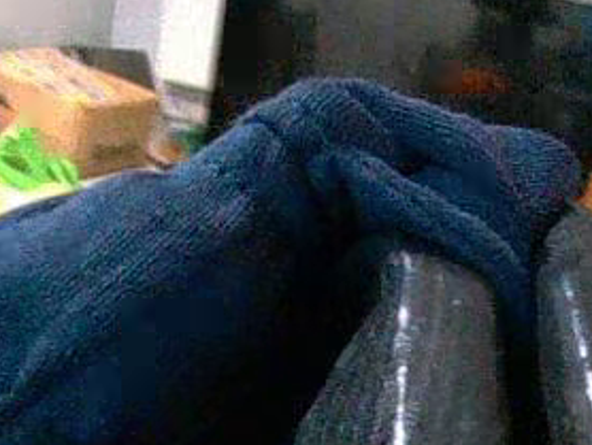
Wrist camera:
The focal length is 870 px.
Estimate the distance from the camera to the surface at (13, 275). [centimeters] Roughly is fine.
9 centimeters
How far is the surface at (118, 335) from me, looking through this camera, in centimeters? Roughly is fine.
8 centimeters
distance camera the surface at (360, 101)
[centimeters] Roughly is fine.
10 centimeters
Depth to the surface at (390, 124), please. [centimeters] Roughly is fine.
10 centimeters
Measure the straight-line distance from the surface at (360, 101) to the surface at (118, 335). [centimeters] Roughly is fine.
4 centimeters
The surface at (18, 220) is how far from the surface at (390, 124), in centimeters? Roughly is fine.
4 centimeters
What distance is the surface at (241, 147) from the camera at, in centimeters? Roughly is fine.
10 centimeters
